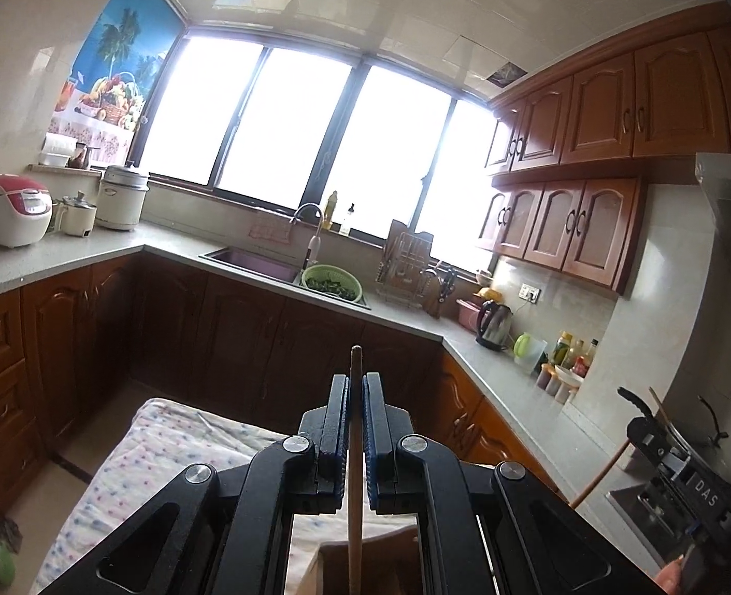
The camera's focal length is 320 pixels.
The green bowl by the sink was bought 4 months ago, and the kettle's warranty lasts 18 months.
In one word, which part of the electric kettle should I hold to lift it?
Handle
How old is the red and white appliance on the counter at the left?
I can't tell its age from the photo.
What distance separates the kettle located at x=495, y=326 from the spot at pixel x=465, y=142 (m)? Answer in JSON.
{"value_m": 1.31}
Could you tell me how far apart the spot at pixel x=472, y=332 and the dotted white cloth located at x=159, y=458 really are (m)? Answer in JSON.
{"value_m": 1.64}
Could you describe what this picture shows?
It shows a kitchen with reddish-brown wooden cabinets, pale countertops and a wide window, seen from behind a black gripper holding a thin wooden stick.
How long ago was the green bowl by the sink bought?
4 months ago
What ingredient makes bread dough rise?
Yeast
